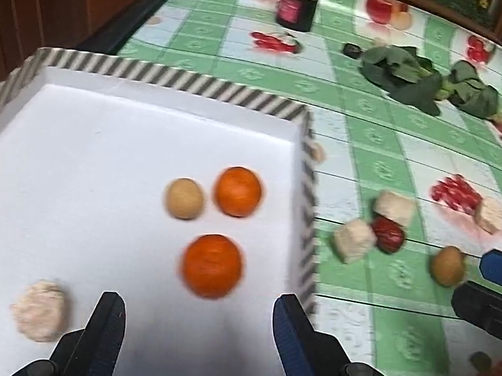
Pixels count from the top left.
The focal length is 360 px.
**Question:** Tell me how wide the tan round fruit located at <184, 199> is. In inches, please. Just the number.
**Answer:** 0.9

**Question:** Depth reading at the dark jar located at <295, 6>? In inches, please. Just the number.
**Answer:** 16.9

**Question:** What is the true 3D distance from the red date located at <388, 234> to the tan round fruit located at <184, 199>? In inches, please. Just the number.
**Answer:** 5.5

